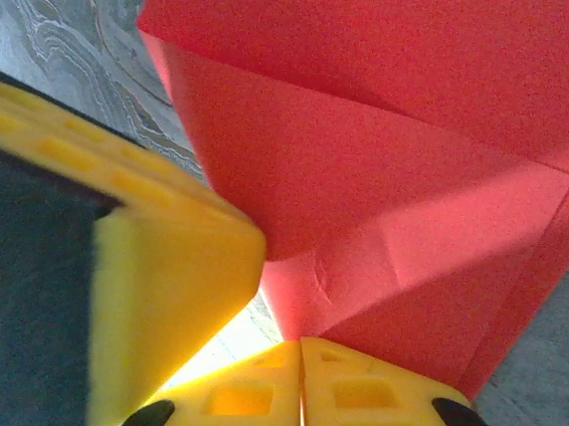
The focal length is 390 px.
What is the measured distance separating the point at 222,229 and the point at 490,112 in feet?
0.155

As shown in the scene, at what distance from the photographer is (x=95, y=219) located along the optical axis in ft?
0.159

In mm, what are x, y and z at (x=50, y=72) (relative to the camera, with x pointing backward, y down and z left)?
(-128, -45, 75)

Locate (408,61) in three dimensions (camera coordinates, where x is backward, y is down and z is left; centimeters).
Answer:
(-6.5, -2.5, -2.1)

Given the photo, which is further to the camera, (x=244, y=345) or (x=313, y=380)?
(x=244, y=345)

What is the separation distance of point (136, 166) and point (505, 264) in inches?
2.65

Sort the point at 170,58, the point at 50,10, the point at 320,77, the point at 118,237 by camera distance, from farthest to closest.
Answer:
the point at 50,10 > the point at 170,58 > the point at 320,77 > the point at 118,237

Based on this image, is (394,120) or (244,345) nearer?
(394,120)

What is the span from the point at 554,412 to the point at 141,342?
70mm

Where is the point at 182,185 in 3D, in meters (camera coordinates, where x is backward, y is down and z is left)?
(-0.079, -0.006, 0.020)

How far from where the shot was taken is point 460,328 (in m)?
0.070

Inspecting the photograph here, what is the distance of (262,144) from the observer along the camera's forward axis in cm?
8.4

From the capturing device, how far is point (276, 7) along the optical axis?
3.01 inches

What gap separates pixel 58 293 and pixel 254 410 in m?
0.042

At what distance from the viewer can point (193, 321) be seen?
2.66 inches

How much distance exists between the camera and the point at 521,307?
0.064 m

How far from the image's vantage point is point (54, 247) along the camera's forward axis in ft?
0.157

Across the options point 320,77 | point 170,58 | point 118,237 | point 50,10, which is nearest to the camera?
point 118,237

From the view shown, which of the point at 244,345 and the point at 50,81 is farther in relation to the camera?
the point at 50,81

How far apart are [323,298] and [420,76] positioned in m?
0.048

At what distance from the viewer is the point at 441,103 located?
2.48 inches

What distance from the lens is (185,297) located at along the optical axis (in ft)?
0.209
